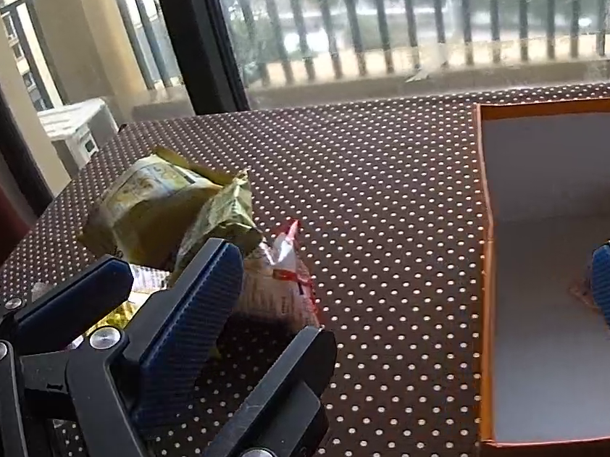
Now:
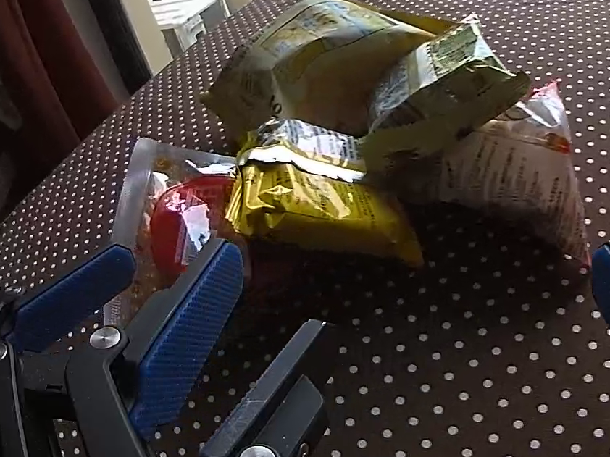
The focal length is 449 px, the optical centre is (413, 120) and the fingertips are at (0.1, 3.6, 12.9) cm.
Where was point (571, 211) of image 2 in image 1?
[299, 318]
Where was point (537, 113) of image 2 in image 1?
[271, 252]
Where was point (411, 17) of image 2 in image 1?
[208, 169]
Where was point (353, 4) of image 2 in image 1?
[168, 162]
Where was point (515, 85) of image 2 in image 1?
[253, 235]
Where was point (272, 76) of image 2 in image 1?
[114, 232]
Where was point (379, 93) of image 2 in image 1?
[184, 237]
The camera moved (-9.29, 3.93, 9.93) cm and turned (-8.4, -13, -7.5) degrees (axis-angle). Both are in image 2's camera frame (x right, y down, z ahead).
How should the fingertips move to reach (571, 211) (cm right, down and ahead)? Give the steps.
In image 1: (299, 318)
Lens distortion: too large to triangulate
Depth by eye ≈ 18.5 cm
Right of the camera ≈ 6.9 cm
Down from the camera ≈ 4.0 cm
Offset = (right, down, depth) − fingertips = (6.9, 4.0, 18.5) − (0.1, 3.6, 12.9) = (6.8, 0.4, 5.6) cm
If I closed now, would that point be between the fingertips? no
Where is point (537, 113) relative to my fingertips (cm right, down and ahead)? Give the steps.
In image 1: (271, 252)
Lens distortion: too large to triangulate
Depth by eye ≈ 19.9 cm
Right of the camera ≈ 5.7 cm
Down from the camera ≈ -0.3 cm
Offset = (right, down, depth) − fingertips = (5.7, -0.3, 19.9) − (0.1, 3.6, 12.9) = (5.6, -3.9, 7.0) cm
If I closed now, would that point be between the fingertips? no
